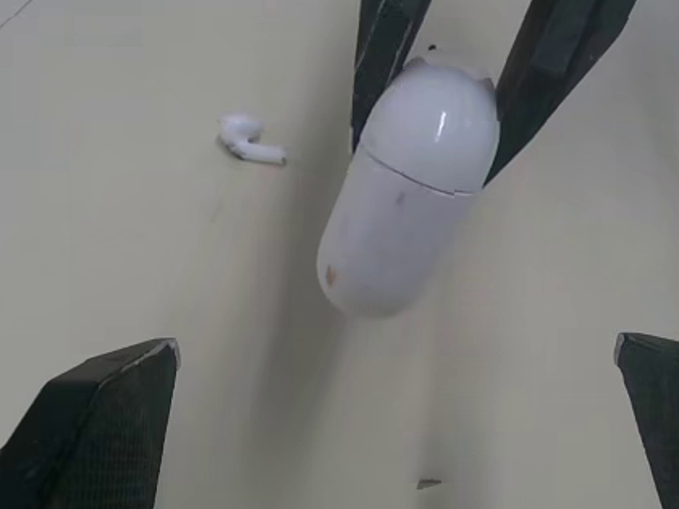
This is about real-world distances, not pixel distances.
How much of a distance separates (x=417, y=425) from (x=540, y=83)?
0.109 metres

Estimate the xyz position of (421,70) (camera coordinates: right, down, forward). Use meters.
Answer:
(0.014, -0.032, 0.112)

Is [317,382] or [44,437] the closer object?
[44,437]

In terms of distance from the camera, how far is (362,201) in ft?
0.352

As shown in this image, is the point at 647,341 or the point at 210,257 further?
the point at 210,257

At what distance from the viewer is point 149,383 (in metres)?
0.087

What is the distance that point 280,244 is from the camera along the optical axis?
0.749 feet

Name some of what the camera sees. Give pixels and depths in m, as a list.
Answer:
- earbud (253,139): 0.263 m

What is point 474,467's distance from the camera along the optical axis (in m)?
0.177

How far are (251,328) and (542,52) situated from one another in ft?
0.418

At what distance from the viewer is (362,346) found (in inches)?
7.95

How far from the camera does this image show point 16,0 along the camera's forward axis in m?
0.335

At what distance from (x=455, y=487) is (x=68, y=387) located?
128 millimetres

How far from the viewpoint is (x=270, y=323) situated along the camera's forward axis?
206 millimetres

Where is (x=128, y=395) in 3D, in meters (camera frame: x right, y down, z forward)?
(-0.027, 0.018, 0.080)

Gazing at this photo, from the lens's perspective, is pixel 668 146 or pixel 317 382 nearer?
pixel 317 382

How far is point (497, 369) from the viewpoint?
0.198 m

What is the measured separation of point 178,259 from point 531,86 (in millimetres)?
146
